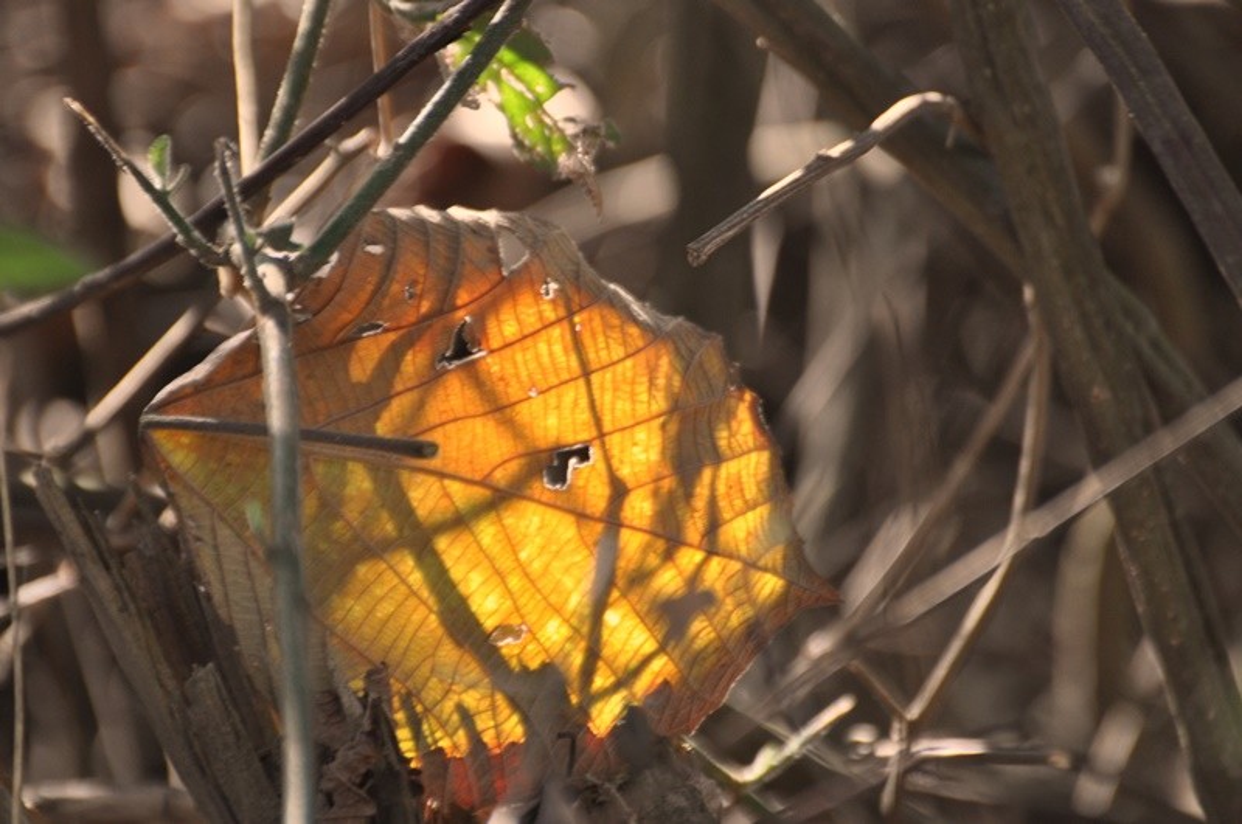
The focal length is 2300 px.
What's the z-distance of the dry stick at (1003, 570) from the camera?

397 millimeters

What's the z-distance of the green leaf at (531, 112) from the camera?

359 millimeters

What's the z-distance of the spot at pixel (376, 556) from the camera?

310 millimeters

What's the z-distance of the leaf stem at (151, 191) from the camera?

274 millimeters

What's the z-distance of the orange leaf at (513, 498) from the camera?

316 millimeters

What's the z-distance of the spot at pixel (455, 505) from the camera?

313 millimeters

